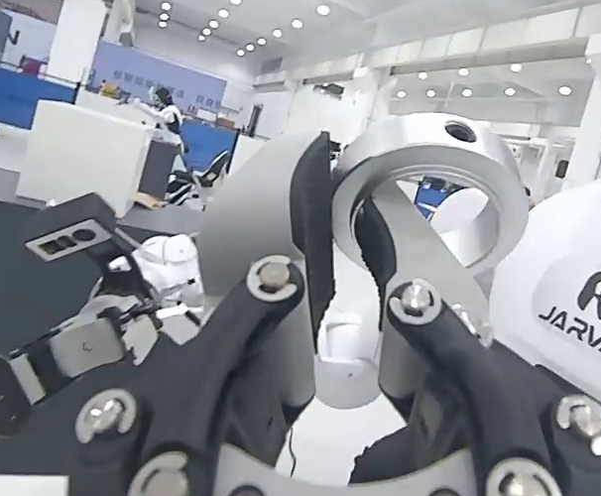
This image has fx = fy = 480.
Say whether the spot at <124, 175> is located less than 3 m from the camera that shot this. Yes.
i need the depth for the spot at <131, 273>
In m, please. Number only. 0.48
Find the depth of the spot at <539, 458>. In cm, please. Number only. 7
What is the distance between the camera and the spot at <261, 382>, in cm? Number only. 9
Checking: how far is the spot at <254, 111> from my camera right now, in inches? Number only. 283
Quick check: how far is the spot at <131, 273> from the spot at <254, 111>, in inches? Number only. 277
